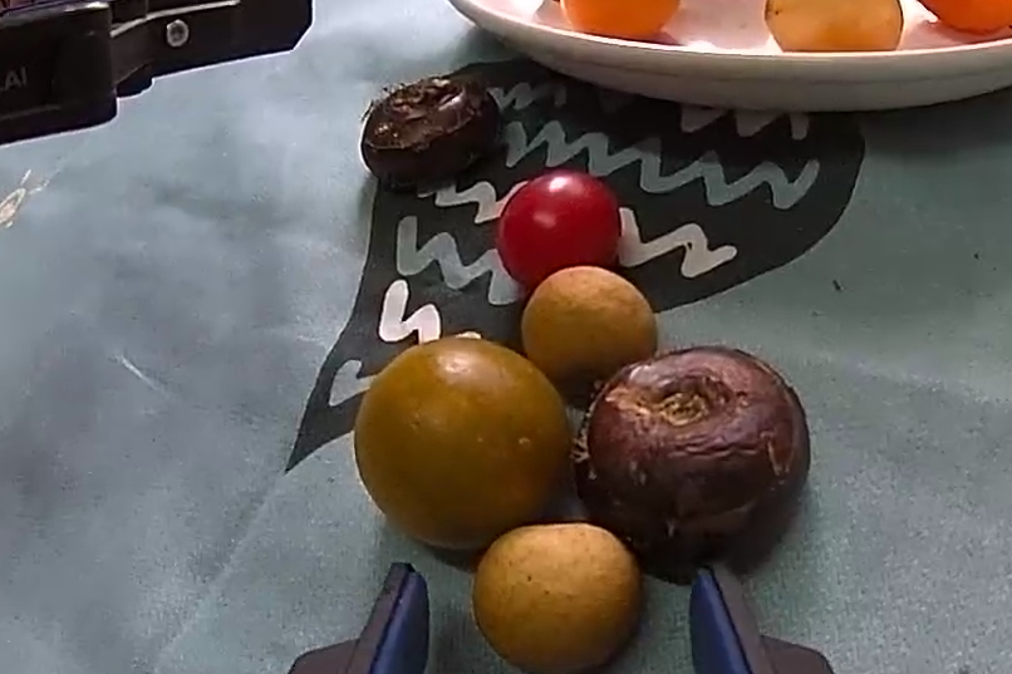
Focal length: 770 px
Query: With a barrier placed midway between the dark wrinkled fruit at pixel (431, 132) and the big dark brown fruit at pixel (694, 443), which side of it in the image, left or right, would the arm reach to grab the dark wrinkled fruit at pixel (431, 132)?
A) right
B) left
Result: B
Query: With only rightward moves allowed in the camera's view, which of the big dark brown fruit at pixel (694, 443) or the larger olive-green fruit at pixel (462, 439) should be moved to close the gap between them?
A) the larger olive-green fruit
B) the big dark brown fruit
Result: A
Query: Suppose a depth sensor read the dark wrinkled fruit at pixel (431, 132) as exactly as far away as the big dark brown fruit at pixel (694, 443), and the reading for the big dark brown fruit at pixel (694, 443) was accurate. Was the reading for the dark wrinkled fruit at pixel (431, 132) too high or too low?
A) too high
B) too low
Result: B
